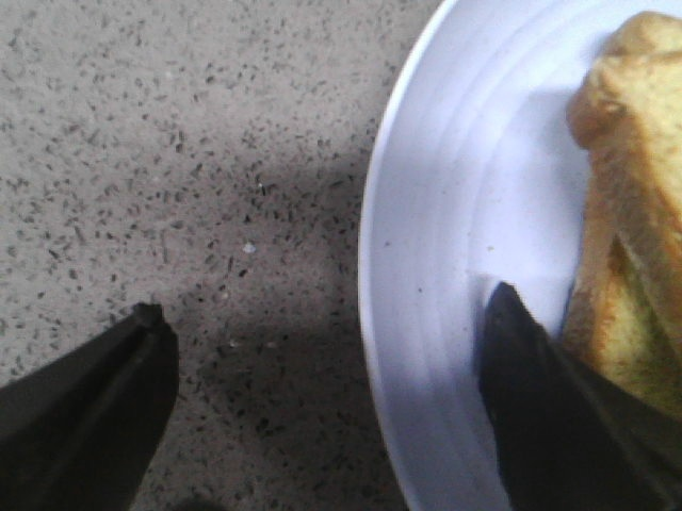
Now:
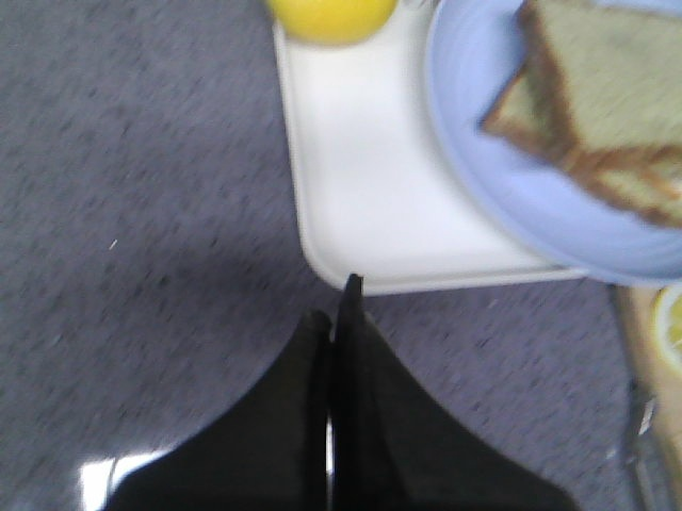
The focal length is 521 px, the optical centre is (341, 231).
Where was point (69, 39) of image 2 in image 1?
out of view
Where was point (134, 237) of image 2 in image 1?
out of view
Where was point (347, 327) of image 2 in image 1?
on the gripper
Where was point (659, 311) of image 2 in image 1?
out of view
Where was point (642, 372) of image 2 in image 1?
out of view
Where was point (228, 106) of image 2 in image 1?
out of view
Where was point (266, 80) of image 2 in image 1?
out of view
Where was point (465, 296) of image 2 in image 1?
out of view
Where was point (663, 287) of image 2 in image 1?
out of view
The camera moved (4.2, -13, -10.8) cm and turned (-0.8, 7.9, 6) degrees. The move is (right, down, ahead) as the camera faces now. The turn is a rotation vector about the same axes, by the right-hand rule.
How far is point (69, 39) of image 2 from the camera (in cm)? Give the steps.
Match in image 1: out of view, so can't triangulate
Estimated depth ≈ 28.2 cm
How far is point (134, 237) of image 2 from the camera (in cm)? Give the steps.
Match in image 1: out of view, so can't triangulate
Estimated depth ≈ 26.8 cm
